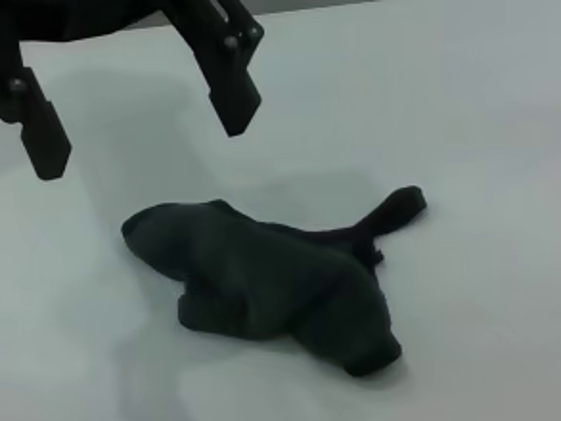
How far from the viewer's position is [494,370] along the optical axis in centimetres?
45.6

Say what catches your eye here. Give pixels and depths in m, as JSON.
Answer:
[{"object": "cloth", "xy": [261, 276], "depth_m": 0.456}]

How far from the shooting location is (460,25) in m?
0.712

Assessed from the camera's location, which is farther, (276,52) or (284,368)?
(276,52)

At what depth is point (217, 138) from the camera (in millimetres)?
616

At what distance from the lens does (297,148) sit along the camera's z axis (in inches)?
23.75

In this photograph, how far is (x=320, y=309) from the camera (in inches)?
17.67

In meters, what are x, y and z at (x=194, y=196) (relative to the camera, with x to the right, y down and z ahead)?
(-0.043, -0.007, 0.572)

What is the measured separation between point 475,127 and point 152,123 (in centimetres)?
17.3

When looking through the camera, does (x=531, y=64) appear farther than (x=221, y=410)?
Yes

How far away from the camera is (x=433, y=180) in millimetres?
571

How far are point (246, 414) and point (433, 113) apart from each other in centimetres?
24.5

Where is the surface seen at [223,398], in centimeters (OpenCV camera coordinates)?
(-2.2, 7.3, 44.8)

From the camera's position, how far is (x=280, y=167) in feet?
1.931

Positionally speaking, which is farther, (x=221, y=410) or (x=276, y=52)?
(x=276, y=52)

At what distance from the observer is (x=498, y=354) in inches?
18.24

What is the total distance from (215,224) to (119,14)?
108 millimetres

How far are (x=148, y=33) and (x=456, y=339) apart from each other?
34.2cm
